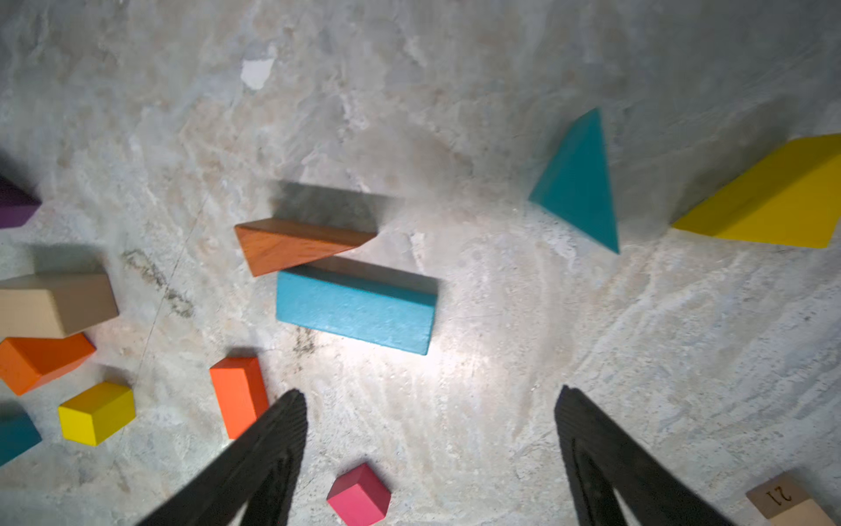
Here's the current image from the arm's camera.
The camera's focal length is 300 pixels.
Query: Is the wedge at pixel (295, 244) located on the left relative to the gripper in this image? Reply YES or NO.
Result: YES
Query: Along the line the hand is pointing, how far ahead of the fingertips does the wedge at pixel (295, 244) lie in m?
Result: 0.071
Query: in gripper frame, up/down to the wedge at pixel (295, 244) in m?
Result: up: 0.029
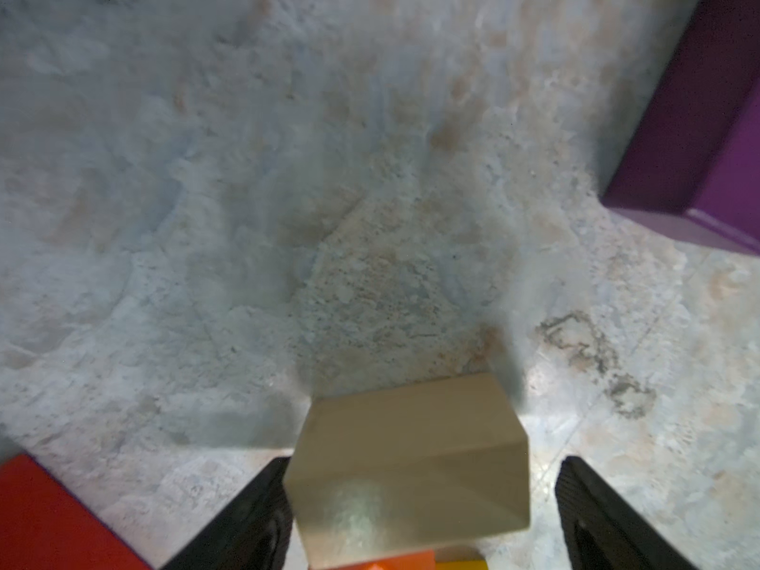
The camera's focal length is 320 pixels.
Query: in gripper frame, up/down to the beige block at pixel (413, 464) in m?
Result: up: 0.020
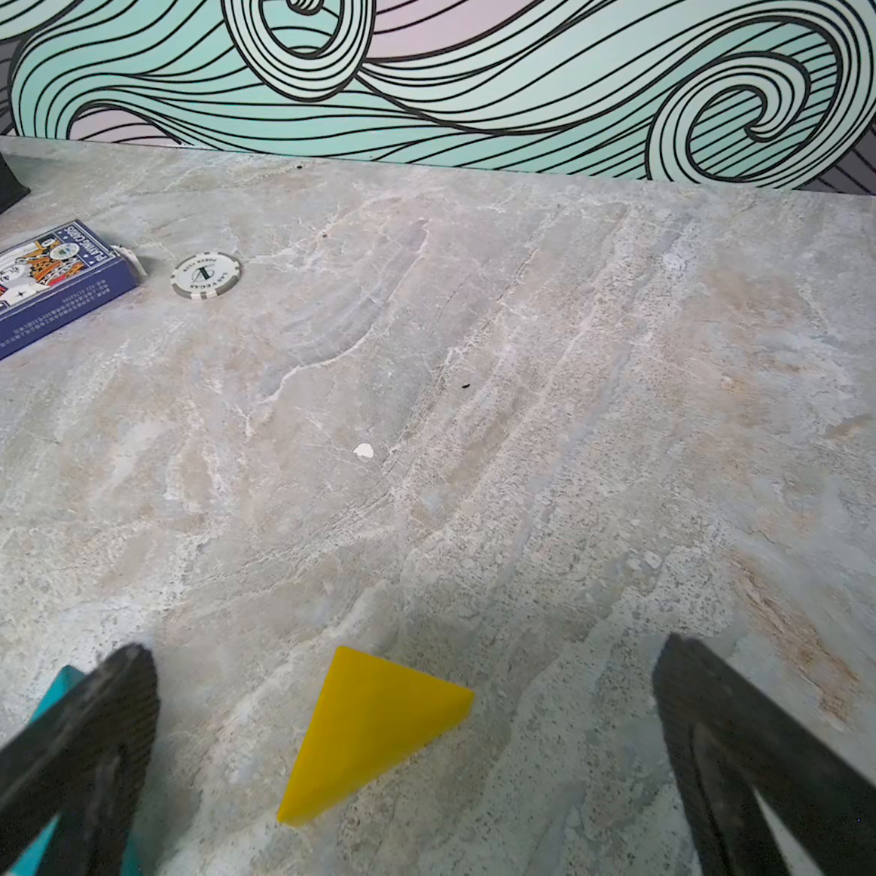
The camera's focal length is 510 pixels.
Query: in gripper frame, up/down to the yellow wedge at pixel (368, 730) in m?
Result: down: 0.050
